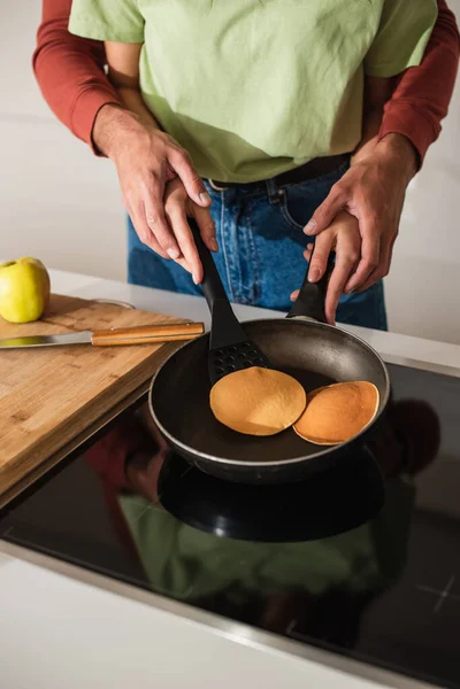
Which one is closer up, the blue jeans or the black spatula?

the black spatula

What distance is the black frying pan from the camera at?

roughly 4.5 ft

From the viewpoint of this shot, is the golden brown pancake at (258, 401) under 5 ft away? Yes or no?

yes

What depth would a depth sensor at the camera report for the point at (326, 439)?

roughly 4.0 ft

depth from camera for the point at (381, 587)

roughly 3.5 ft

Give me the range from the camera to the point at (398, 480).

roughly 3.9 ft

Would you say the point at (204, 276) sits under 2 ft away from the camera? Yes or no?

no

